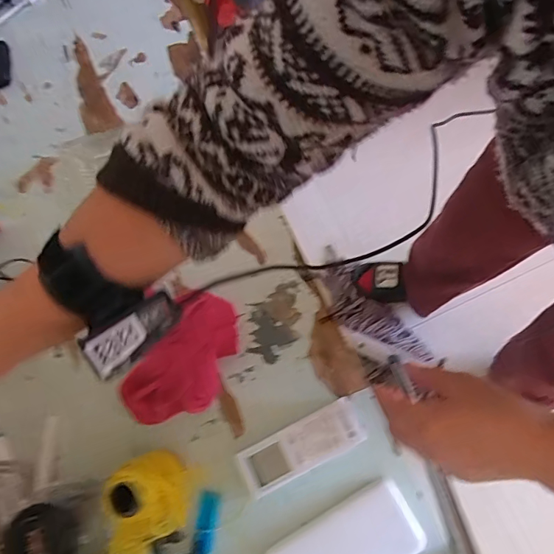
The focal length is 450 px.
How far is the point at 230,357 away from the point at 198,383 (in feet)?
0.14

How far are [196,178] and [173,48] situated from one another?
38.5 cm

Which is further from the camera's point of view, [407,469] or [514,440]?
[407,469]

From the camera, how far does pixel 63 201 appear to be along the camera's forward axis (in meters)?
0.54

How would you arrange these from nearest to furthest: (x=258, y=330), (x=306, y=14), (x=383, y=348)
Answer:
(x=306, y=14) < (x=258, y=330) < (x=383, y=348)

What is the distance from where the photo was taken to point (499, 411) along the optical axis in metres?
0.32

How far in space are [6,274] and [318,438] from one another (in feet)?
1.24

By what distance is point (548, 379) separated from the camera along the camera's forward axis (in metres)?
0.81

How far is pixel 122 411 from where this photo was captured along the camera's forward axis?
0.45 metres

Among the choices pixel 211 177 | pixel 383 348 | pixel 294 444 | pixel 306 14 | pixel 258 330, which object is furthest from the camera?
pixel 383 348

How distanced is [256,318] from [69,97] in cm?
37.0

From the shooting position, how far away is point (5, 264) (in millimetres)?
494

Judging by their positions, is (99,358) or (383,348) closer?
(99,358)

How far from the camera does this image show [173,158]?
276 millimetres

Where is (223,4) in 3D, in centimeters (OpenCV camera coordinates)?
(-14.2, -72.6, 116.8)

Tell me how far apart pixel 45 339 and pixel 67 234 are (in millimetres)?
75

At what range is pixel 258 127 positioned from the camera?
0.26m

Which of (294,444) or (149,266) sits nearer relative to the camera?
(149,266)

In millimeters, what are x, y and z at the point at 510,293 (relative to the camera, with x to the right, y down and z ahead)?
(579, 39, 1101)

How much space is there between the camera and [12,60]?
0.57m

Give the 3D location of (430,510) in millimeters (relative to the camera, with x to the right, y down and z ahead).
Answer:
(146, 221, 430)

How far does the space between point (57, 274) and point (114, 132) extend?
0.28 m

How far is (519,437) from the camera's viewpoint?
1.021 ft
